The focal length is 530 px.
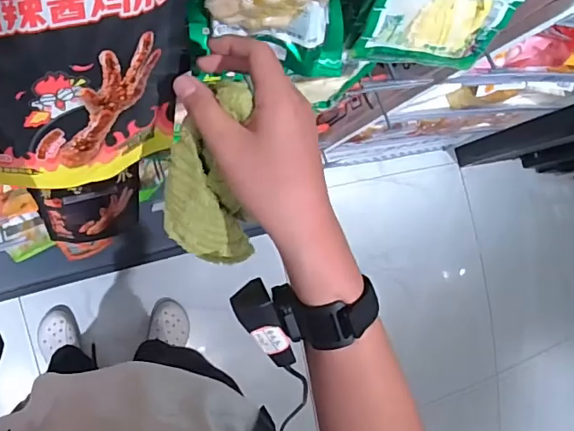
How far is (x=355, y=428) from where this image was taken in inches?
15.08

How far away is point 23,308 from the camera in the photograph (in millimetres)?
1346

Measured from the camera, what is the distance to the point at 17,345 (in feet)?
4.333

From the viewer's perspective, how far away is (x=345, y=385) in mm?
382

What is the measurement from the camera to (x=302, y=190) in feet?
1.149

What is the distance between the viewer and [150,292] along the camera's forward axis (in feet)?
4.848

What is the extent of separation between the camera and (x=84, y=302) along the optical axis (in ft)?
4.545

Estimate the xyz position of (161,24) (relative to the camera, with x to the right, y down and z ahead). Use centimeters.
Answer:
(-7.4, -12.9, 32.6)

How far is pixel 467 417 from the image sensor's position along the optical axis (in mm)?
1915

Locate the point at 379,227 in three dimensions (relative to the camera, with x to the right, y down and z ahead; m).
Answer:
(0.339, 0.033, 1.905)

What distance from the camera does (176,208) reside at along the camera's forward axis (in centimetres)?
42.0
